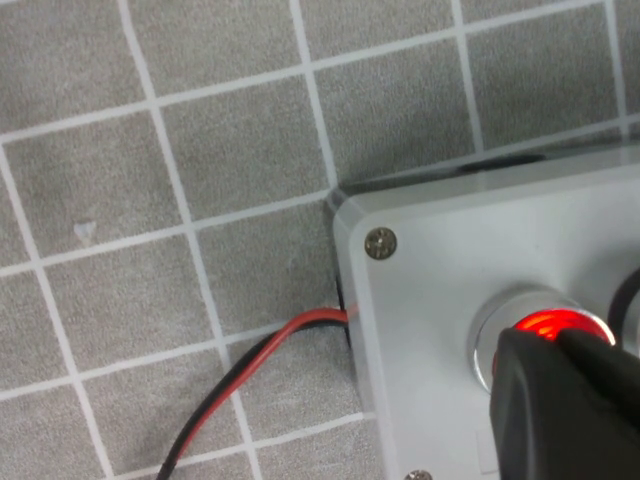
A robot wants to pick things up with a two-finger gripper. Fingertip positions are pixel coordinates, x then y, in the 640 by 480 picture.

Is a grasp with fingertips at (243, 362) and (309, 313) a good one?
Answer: No

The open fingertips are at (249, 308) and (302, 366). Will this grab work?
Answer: Yes

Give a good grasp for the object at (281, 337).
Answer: [[252, 299], [309, 366]]

